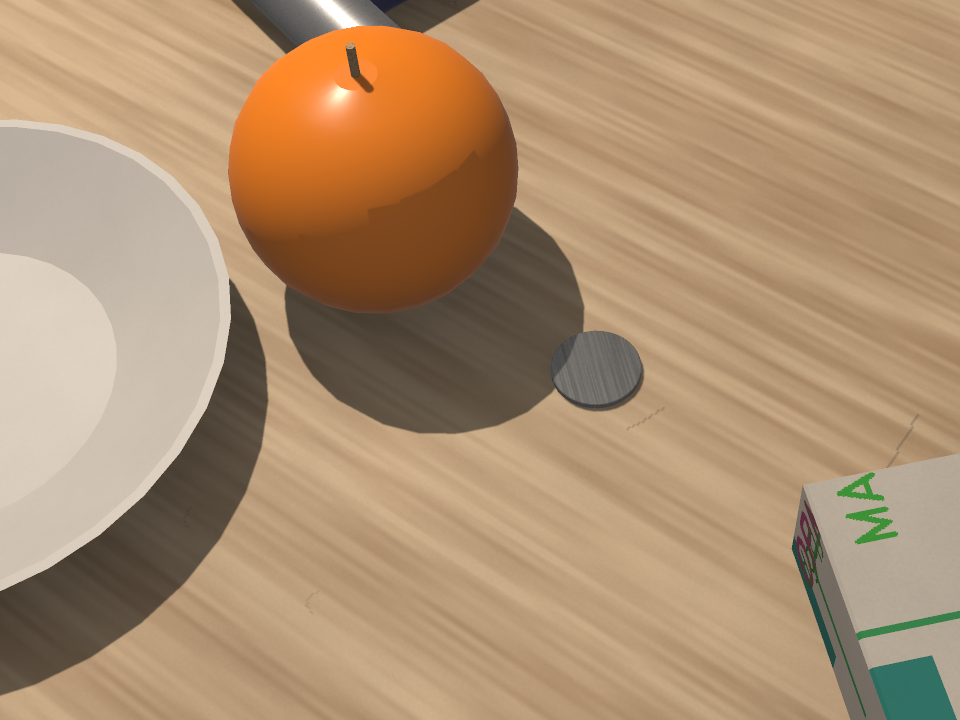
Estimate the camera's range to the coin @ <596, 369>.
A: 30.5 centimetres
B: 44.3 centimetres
B: 44.3 centimetres
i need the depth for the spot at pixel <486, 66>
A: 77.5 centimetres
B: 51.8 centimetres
B: 51.8 centimetres
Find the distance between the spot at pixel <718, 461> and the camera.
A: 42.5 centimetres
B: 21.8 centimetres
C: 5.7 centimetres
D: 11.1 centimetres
A: 42.5 centimetres
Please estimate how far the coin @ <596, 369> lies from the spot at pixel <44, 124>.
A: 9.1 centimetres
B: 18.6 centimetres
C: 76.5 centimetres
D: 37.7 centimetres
B: 18.6 centimetres
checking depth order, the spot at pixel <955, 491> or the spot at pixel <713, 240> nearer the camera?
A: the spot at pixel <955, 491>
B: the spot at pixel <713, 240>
A: the spot at pixel <955, 491>
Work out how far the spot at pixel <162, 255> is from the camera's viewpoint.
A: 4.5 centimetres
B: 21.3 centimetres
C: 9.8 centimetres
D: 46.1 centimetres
D: 46.1 centimetres
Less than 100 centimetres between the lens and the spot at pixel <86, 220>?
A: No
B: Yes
B: Yes
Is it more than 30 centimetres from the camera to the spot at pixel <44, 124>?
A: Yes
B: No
A: Yes
